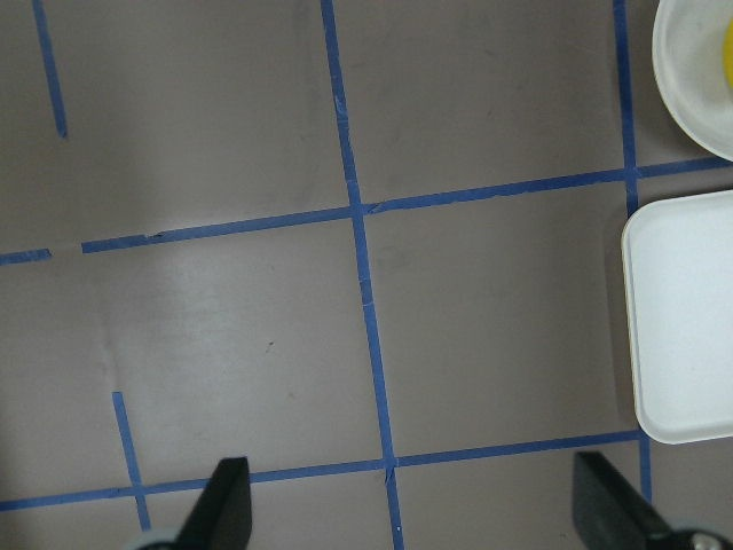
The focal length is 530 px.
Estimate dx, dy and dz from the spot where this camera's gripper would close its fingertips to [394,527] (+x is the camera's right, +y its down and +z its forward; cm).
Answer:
(1.3, 18.9, 35.9)

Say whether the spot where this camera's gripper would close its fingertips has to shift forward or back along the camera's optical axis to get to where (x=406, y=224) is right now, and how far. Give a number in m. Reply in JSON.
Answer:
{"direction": "forward", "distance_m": 0.309}

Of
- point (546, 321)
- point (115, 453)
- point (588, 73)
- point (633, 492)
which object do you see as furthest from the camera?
point (115, 453)

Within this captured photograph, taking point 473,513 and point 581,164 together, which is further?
point 473,513

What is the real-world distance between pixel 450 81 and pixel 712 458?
0.424 m

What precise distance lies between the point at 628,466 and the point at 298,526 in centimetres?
32.1

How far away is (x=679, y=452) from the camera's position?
0.497m

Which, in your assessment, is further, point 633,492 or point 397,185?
point 397,185

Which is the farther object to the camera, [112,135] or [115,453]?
[115,453]

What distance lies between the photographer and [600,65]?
0.442m

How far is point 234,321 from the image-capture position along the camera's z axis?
48.8 centimetres

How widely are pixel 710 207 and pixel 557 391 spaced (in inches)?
8.16

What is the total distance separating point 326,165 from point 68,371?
0.312 metres

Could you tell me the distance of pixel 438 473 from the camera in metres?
0.508

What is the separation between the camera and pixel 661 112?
0.447 m

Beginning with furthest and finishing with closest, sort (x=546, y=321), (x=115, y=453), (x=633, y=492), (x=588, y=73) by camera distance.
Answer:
(x=115, y=453) → (x=546, y=321) → (x=588, y=73) → (x=633, y=492)

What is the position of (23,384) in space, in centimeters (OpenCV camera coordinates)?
(-32.9, 10.4, 50.5)

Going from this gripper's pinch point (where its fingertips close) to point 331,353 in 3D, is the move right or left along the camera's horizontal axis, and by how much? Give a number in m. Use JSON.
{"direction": "left", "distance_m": 0.046}

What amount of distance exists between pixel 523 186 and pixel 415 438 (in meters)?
0.251

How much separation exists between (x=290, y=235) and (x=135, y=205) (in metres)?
0.140

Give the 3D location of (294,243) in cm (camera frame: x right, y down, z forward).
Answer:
(-6.6, -2.8, 47.5)

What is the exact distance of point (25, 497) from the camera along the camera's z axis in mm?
525

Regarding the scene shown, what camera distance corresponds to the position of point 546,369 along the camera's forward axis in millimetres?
488

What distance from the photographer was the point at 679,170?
45.5cm

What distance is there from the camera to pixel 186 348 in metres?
0.494

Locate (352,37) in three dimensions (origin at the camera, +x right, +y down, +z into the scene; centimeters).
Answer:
(-1.4, -19.8, 44.4)

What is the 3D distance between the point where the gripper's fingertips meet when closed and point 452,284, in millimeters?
327
